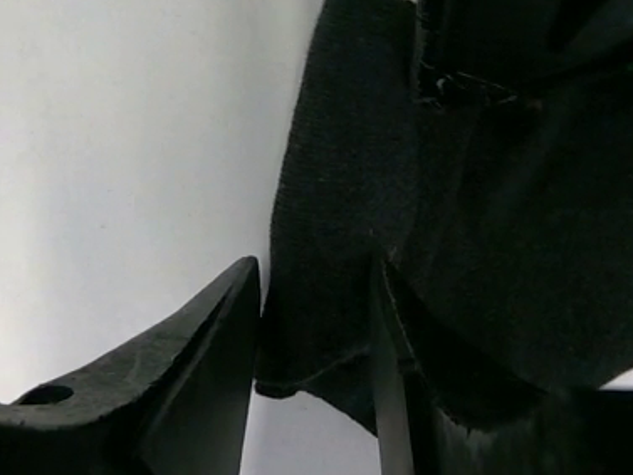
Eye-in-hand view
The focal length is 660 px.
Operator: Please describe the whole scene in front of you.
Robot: A dark piece of fabric with folds and some stray threads lies over a plain, pale surface. Two dark gripper fingers reach in from the bottom of the view, close to the fabric. The lighting is dim, so details in the dark areas are hard to make out.
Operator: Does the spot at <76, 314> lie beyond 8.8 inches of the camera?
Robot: No
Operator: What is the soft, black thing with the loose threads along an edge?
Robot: A piece of dark fabric
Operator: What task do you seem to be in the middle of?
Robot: I seem to be handling a piece of dark cloth, perhaps to fold it or move it.
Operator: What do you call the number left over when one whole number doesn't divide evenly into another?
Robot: The number left over is called the remainder.
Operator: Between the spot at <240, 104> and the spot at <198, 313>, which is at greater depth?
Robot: Between the spot at <240, 104> and the spot at <198, 313>, the greater distance from the camera belongs to the spot at <240, 104>.
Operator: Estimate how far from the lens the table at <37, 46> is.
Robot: In camera coordinates, the table at <37, 46> has a depth of 5.7 inches.
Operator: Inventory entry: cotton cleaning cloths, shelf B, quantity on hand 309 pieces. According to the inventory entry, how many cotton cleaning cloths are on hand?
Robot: 309 pieces
